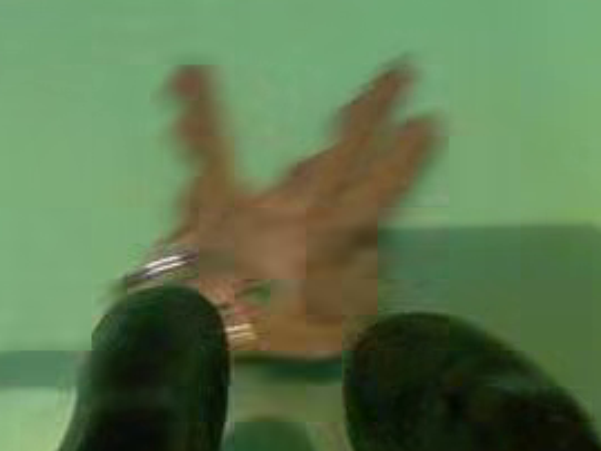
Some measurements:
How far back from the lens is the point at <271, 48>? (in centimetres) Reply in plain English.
About 14.3cm.
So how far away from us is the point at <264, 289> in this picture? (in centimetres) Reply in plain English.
I'd estimate 13.4cm.
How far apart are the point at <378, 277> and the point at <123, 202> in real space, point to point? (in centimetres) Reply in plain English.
About 4.0cm apart.
